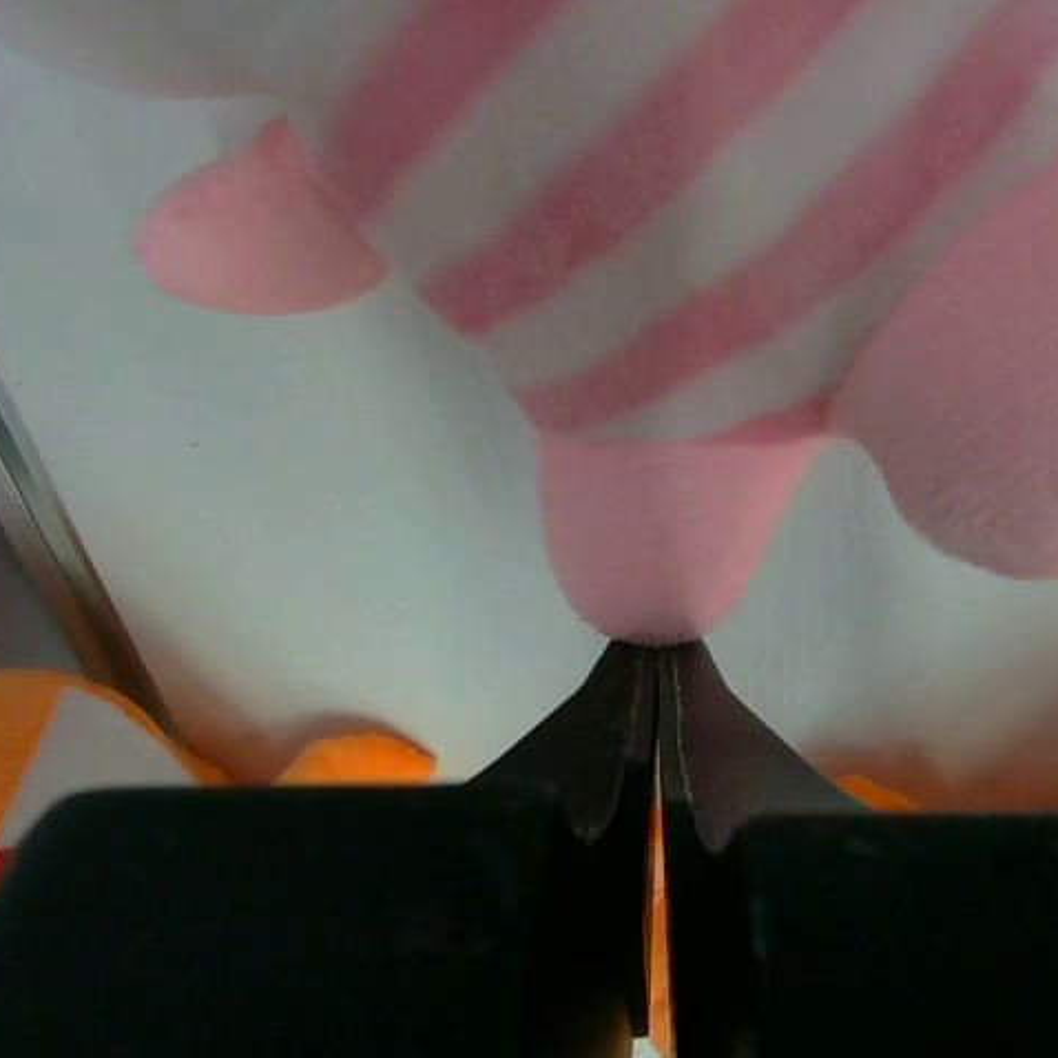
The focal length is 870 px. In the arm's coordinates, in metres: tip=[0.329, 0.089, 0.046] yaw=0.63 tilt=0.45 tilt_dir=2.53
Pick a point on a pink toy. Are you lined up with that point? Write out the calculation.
Pink toy: at (738, 229)
Spot straight below the gripper: (683, 555)
Offset right in the picture ≈ 0.013 m
Offset up in the picture ≈ 0.070 m
Picture right, in the arm's axes = (cos(yaw), sin(yaw)) = (cos(0.63), sin(0.63)) = (0.808, 0.589)
Picture up, in the arm's axes = (-sin(yaw), cos(yaw)) = (-0.589, 0.808)
Move = offset right · picture right + offset up · picture up = 0.013 · (0.808, 0.589) + 0.070 · (-0.589, 0.808) = (-0.031, 0.064) m
Goal = tip + move = (0.329, 0.089) + (-0.031, 0.064) = (0.298, 0.153) m
Length of the move = √((-0.031)² + 0.064²) = 0.071 m
Lined up (within 0.02 m)? 0.071 ≥ 0.02, so no
